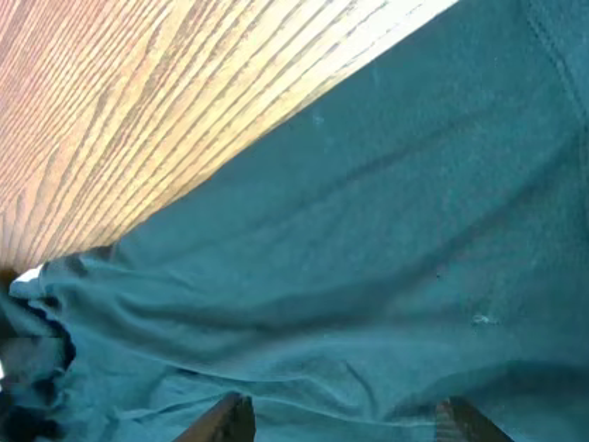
- In this image, is the fabric at x=495, y=238 less than 200mm from the tips of the fingers? Reply YES or NO.
- YES
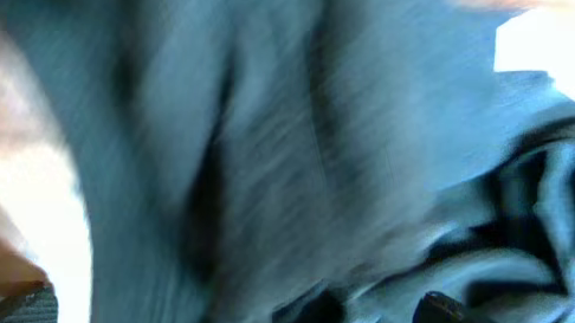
- In this image, is the cloth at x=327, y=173 less than 20mm from the tips of the fingers? Reply YES or NO.
- NO
